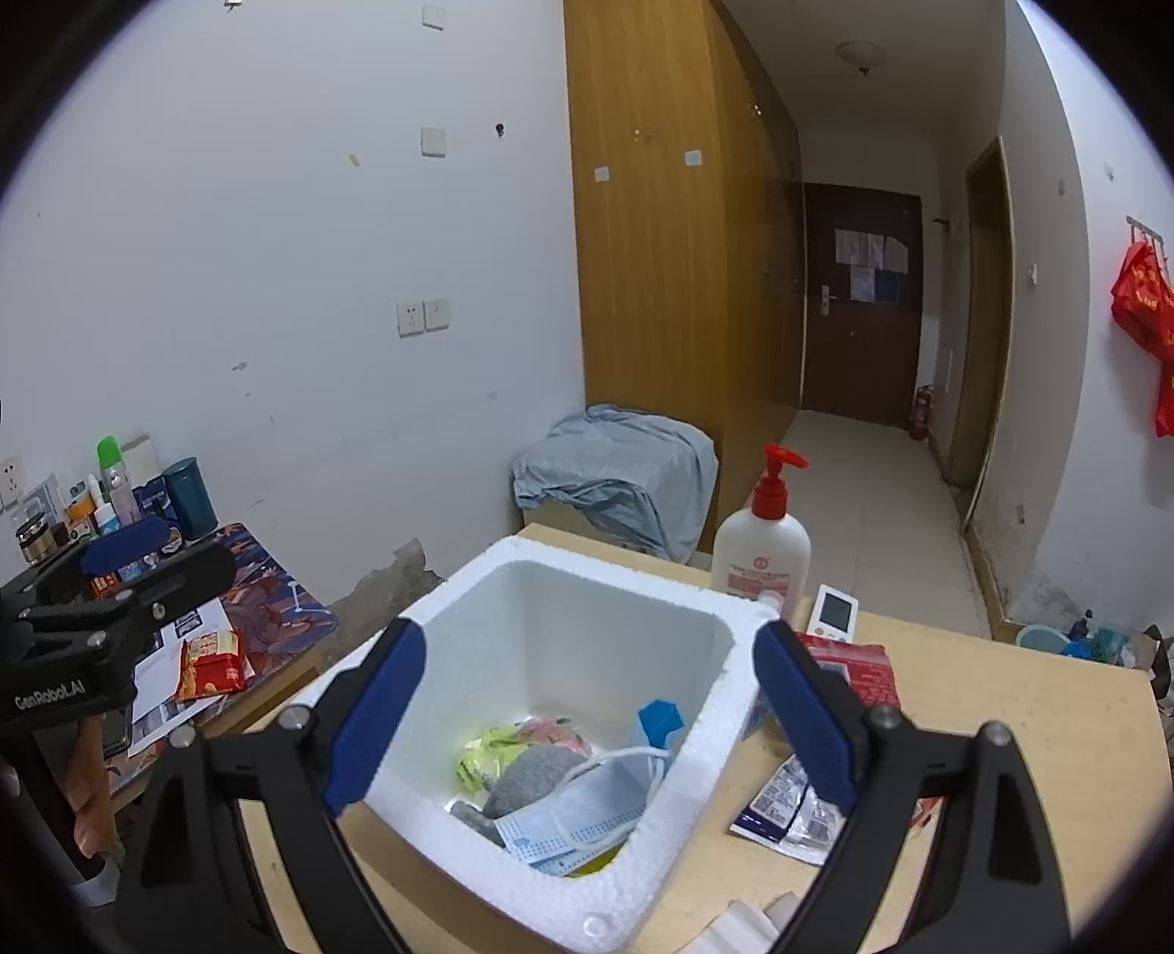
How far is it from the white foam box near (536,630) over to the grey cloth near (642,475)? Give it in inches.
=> 42.8 in
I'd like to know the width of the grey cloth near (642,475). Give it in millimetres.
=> 651 mm
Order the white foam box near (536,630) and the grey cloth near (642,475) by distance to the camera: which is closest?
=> the white foam box
